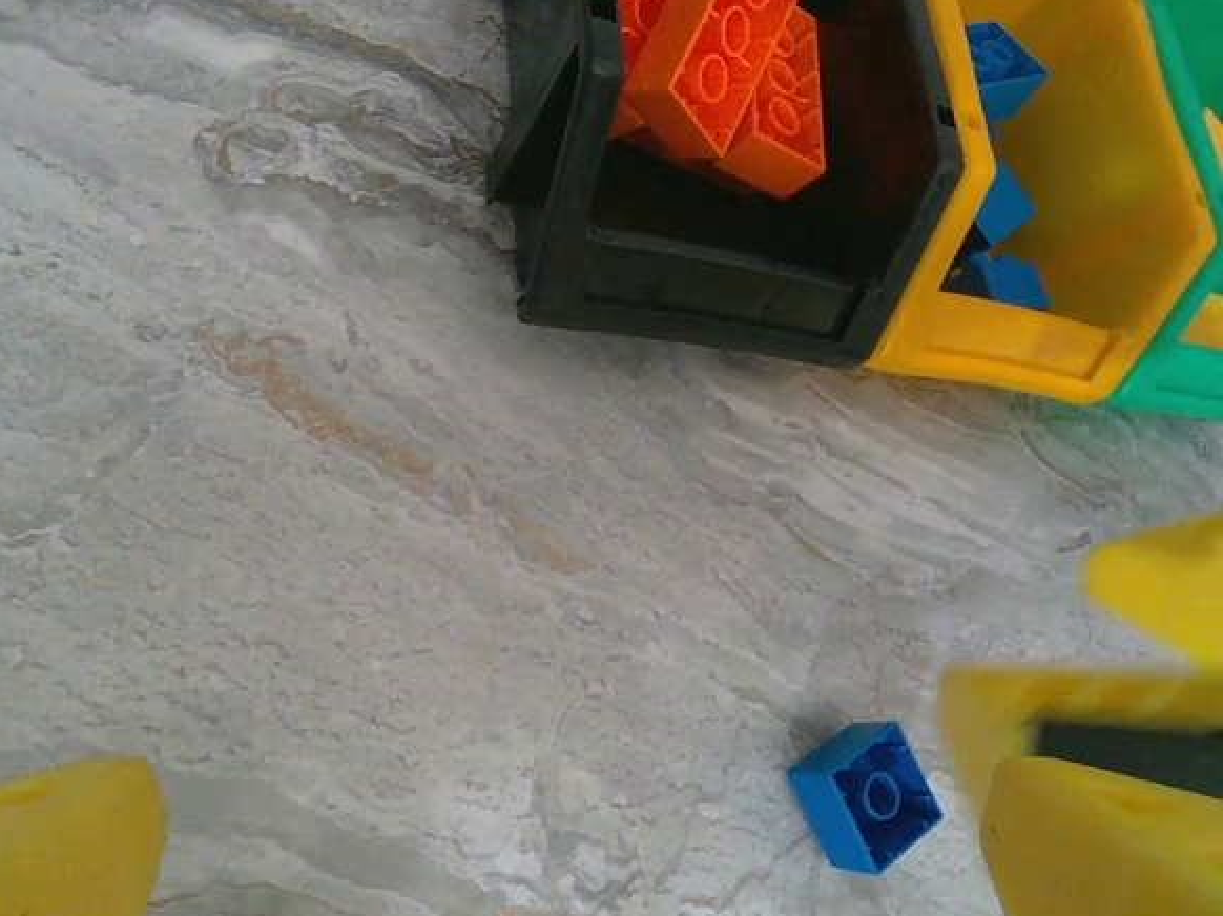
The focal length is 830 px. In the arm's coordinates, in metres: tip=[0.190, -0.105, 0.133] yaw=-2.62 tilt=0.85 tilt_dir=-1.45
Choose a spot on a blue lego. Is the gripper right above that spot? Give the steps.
Blue lego: pixel (866, 797)
Spot straight below the gripper: (367, 782)
Error right in the image ≈ 0.145 m
Error up in the image ≈ -0.005 m
Image right, in the arm's axes = (cos(yaw), sin(yaw)) = (cos(-2.62), sin(-2.62)) = (-0.867, -0.498)
Image up, in the arm's axes = (-sin(yaw), cos(yaw)) = (0.498, -0.867)
Move = error right * image right + error up * image up = 0.145 * (-0.867, -0.498) + (-0.005) * (0.498, -0.867) = (-0.128, -0.068) m
New position = tip + move = (0.190, -0.105) + (-0.128, -0.068) = (0.062, -0.173) m
Length of the move = sqrt((-0.128)^2 + (-0.068)^2) = 0.145 m
Lined up (within 0.02 m)? 0.145 >= 0.02, so no
